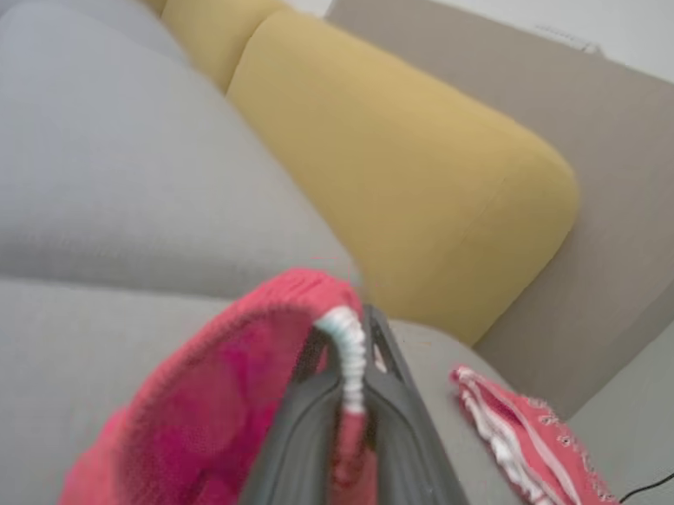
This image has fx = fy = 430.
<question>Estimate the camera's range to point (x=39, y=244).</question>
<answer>about 41.9 cm</answer>
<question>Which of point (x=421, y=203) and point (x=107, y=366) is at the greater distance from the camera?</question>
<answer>point (x=421, y=203)</answer>
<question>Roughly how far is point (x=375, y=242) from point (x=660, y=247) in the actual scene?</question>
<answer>about 49.4 cm</answer>
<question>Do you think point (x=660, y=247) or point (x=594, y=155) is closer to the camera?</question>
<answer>point (x=660, y=247)</answer>
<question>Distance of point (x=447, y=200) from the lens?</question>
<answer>about 70.6 cm</answer>
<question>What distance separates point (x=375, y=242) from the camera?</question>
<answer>about 79.4 cm</answer>
